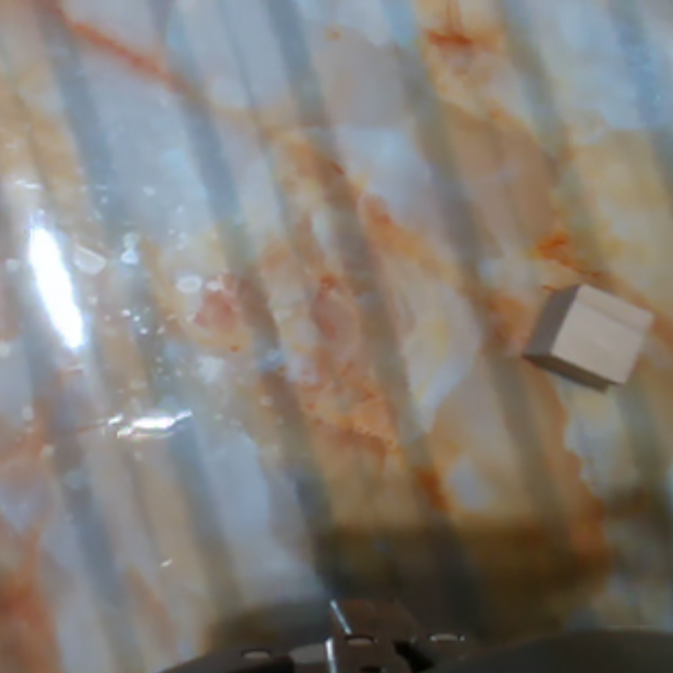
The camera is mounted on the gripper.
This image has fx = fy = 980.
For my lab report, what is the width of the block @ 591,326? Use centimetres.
around 4.0 centimeters

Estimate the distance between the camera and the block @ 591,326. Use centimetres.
around 36.9 centimeters

